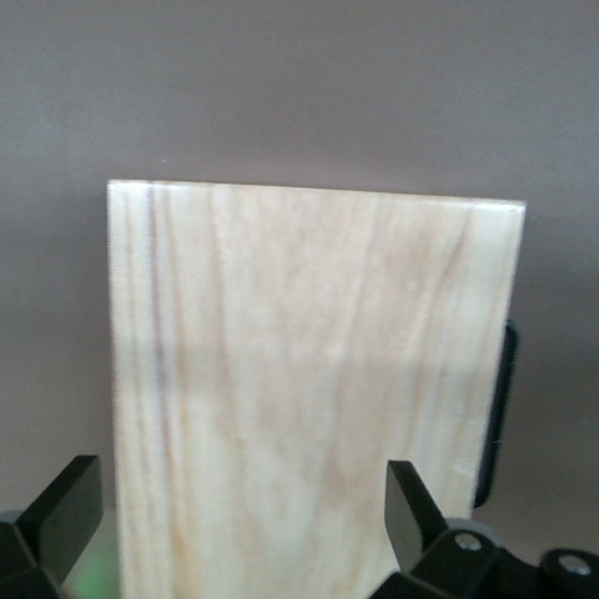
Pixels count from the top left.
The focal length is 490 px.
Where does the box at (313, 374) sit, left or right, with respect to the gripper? Right.
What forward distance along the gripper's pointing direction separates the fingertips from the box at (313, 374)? Approximately 163 mm.
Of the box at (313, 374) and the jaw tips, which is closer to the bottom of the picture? The jaw tips.
